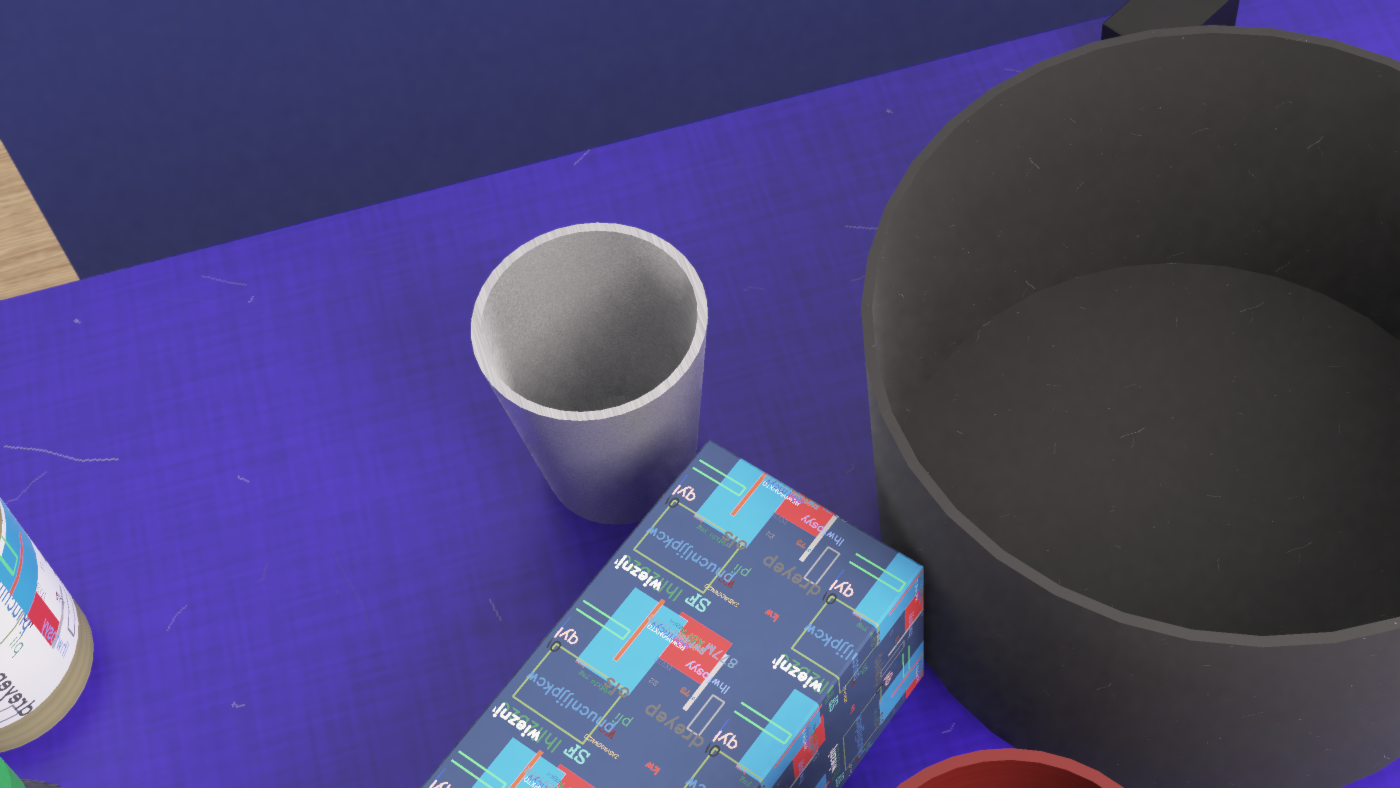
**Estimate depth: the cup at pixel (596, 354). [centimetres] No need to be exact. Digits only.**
70

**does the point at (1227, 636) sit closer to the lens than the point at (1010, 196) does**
Yep.

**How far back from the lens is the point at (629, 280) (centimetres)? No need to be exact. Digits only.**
67

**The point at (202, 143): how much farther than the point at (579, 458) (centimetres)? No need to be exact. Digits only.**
52

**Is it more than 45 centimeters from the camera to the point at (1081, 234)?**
Yep.

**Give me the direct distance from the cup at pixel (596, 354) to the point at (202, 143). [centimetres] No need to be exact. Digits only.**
54

